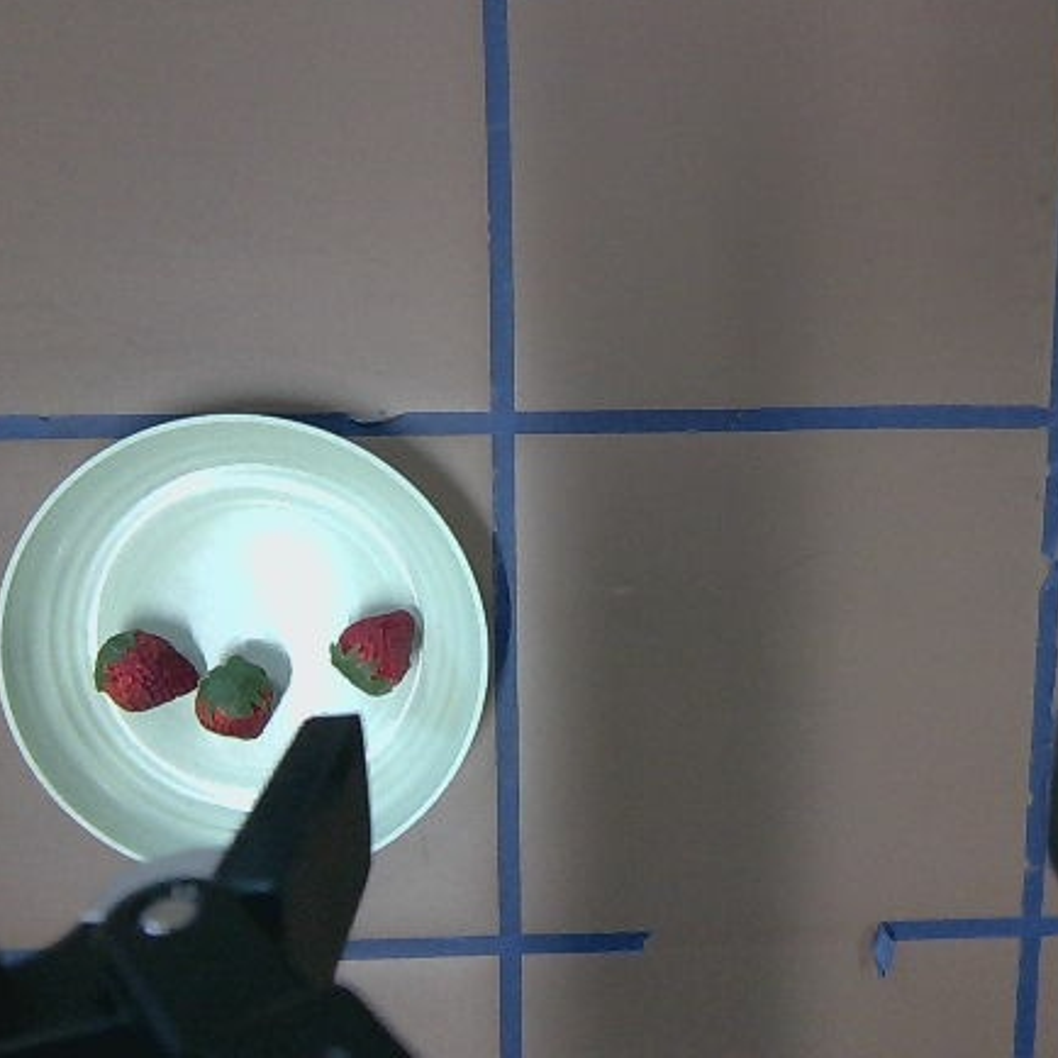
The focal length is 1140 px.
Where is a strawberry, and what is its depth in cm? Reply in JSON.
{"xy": [142, 669], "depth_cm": 46.0}
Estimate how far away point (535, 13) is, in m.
0.454
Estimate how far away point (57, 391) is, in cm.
46.6
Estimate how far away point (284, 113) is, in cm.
45.5
